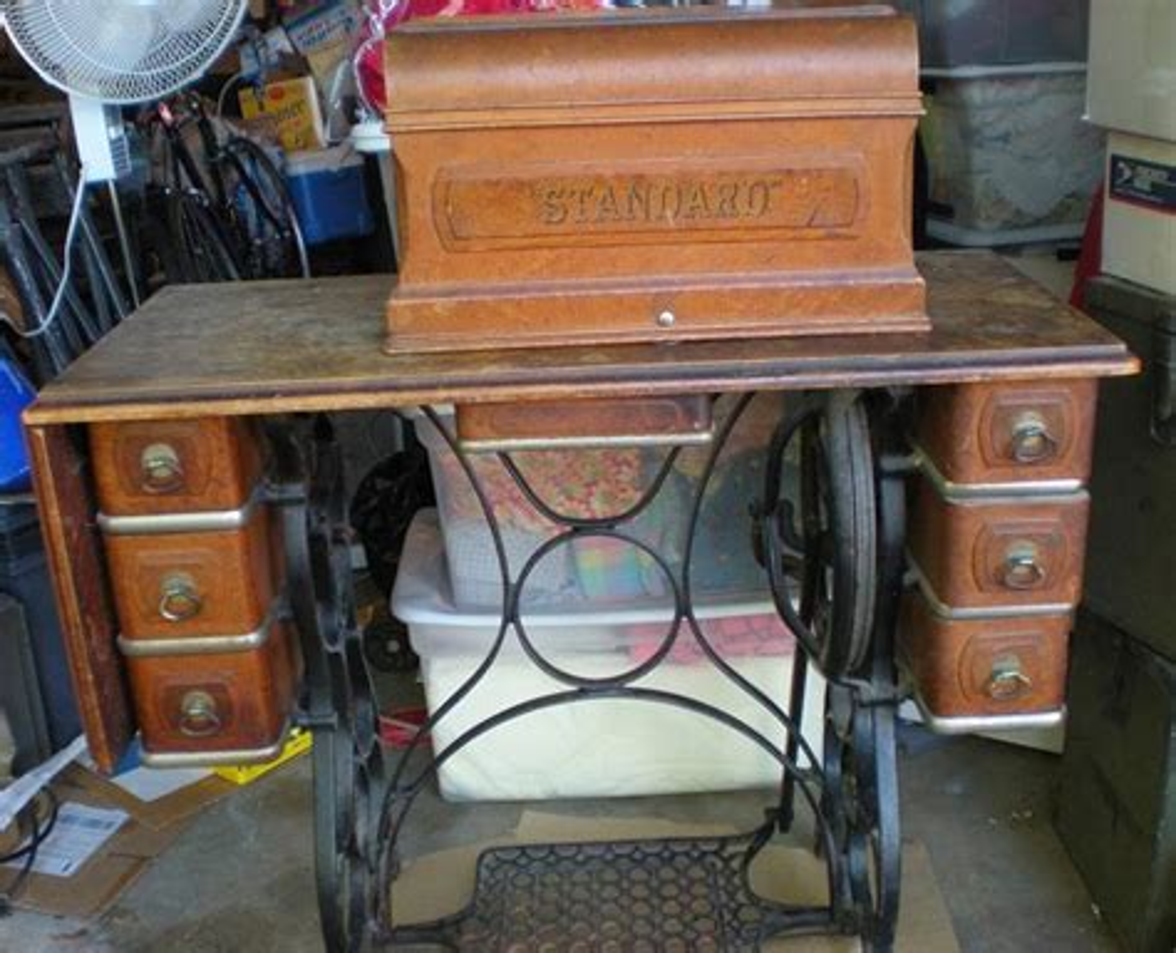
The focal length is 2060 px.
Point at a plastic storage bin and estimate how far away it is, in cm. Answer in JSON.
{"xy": [591, 725], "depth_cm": 247.1}
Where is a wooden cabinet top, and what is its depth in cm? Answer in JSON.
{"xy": [353, 363], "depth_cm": 174.7}
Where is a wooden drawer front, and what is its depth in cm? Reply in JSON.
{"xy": [586, 423], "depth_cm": 176.8}
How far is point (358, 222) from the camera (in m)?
3.170
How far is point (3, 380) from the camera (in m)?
2.371
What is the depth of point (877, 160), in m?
1.723
